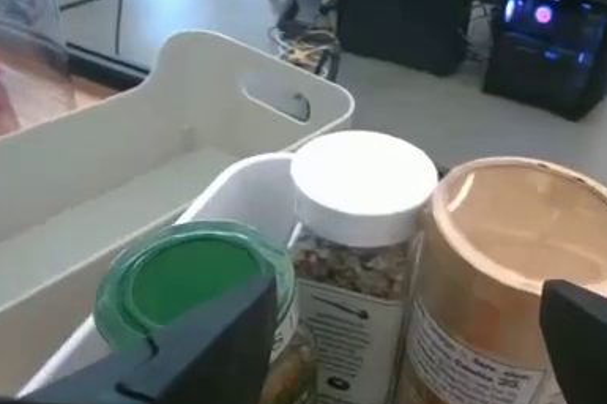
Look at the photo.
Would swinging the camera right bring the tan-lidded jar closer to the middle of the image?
yes

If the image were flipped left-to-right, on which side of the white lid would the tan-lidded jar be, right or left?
left

